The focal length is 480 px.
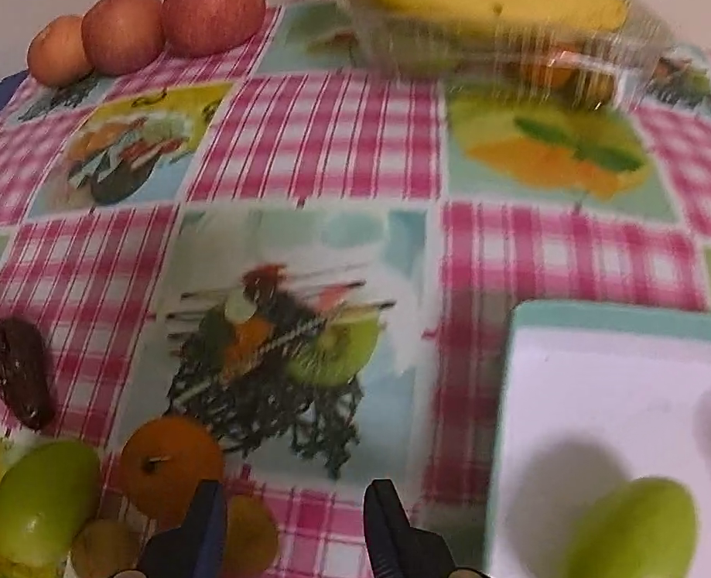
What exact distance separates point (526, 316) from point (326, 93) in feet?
0.613

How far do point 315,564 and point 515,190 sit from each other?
17.2 centimetres

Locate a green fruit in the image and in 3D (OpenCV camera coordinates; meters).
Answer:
(629, 555), at (0.074, 0.063, 0.094)

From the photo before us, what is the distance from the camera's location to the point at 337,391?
0.168 metres

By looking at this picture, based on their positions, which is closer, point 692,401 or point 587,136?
point 692,401

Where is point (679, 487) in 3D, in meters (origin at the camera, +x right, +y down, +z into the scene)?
(0.097, 0.051, 0.106)

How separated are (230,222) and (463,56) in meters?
0.152

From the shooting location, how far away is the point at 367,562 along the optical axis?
13.4cm

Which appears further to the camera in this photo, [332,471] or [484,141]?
[484,141]

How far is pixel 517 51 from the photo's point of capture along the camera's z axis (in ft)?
0.722

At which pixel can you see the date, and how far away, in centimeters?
(18, 371), 16.2 centimeters

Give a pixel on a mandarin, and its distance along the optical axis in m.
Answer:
(172, 463), 0.130 m

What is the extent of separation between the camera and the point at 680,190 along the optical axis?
7.85 inches

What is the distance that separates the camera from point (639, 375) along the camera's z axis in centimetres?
15.4

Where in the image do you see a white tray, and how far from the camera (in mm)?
(539, 398), 155 mm

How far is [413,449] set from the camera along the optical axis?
153 mm

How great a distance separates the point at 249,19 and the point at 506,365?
0.304 m

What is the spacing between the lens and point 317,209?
210mm

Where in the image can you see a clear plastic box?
[587, 52]

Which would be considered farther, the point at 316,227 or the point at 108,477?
the point at 316,227

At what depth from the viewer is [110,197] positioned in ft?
0.782

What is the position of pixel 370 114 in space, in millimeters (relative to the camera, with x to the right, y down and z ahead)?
(10, -95, 246)
